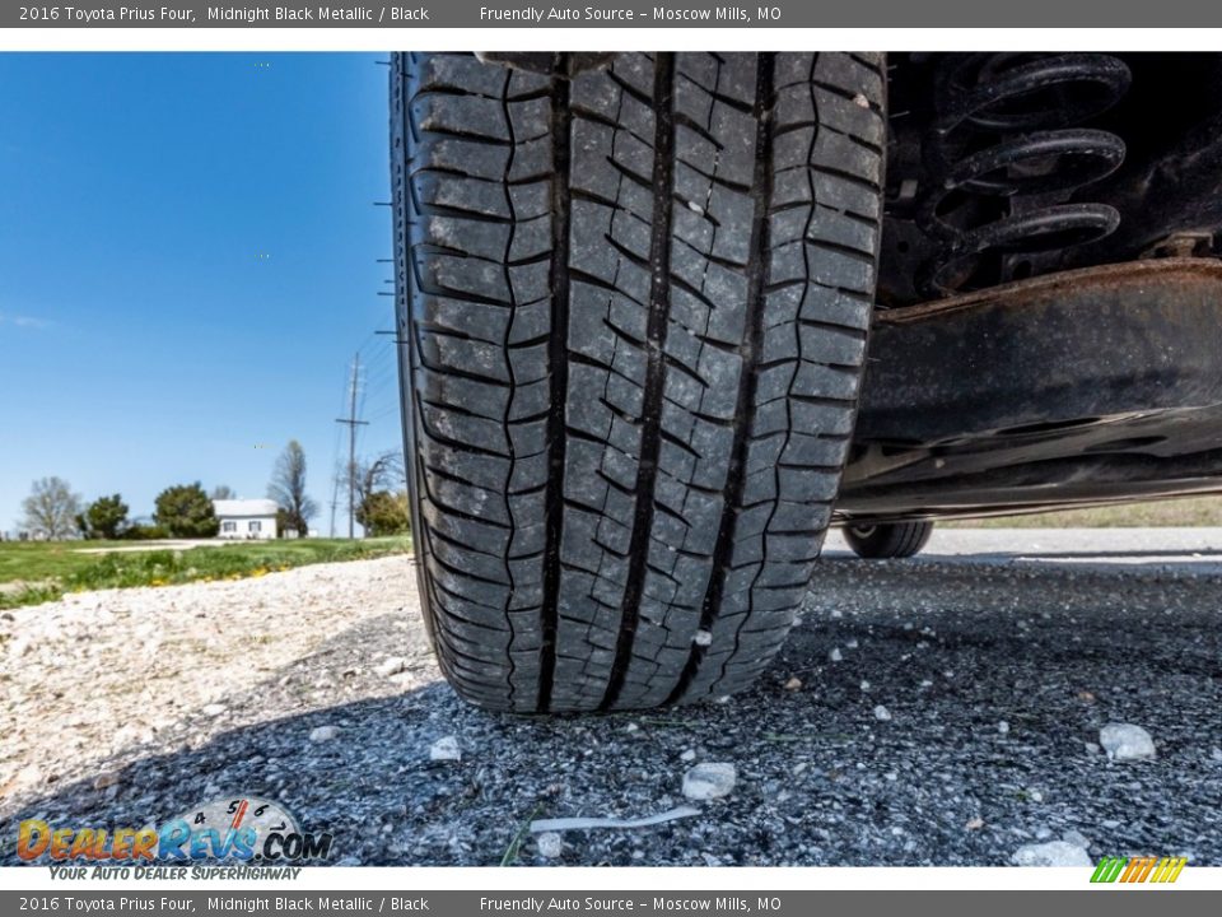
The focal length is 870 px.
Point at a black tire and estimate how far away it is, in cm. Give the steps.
Location: (626, 359)
Endpoints: (581, 706), (672, 54)
Apparent size = √((672 - 581)² + (706 - 54)²) = 658 px
Actual size ≈ 27.8 cm
Distance = focal length × actual size / apparent size = 870 × 27.8 / 658 = 36.8 cm
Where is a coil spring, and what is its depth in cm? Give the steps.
Location: (1016, 158)
Endpoints: (929, 293), (1082, 54)
Apparent size = √((1082 - 929)² + (293 - 54)²) = 284 px
Actual size ≈ 14.0 cm
Distance = focal length × actual size / apparent size = 870 × 14.0 / 284 = 42.9 cm
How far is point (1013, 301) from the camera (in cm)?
44.5
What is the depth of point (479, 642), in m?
0.430
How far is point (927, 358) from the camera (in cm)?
45.5
